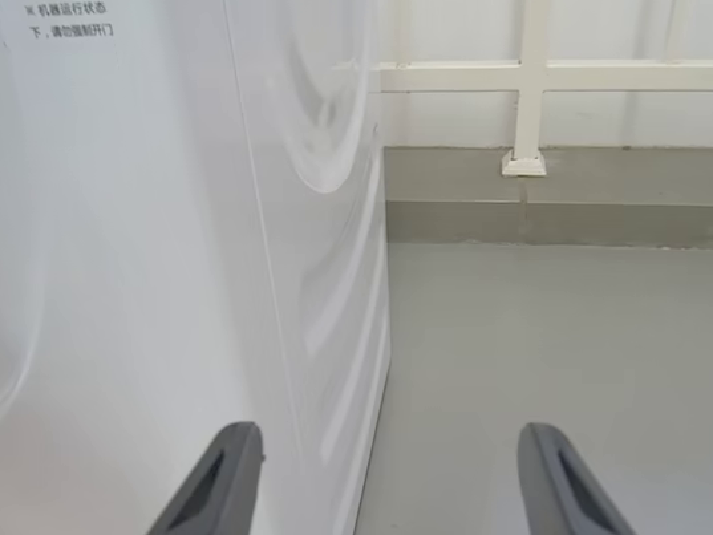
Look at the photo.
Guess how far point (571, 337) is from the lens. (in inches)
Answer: 32 in
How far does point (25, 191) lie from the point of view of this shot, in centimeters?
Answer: 26 cm
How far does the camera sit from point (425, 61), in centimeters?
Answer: 105 cm
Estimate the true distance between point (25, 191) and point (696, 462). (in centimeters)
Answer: 63 cm
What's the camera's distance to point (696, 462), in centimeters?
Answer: 62 cm
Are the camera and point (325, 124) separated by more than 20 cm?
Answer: yep
